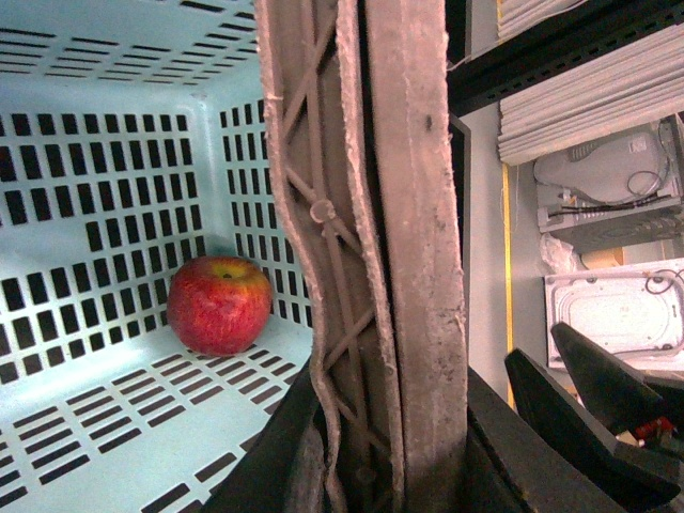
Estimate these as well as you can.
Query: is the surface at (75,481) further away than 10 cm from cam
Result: yes
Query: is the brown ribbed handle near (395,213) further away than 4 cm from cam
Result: yes
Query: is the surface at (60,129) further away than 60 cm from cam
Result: no
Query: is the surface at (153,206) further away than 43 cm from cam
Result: no
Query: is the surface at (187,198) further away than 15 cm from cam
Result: yes
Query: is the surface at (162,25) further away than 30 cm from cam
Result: no
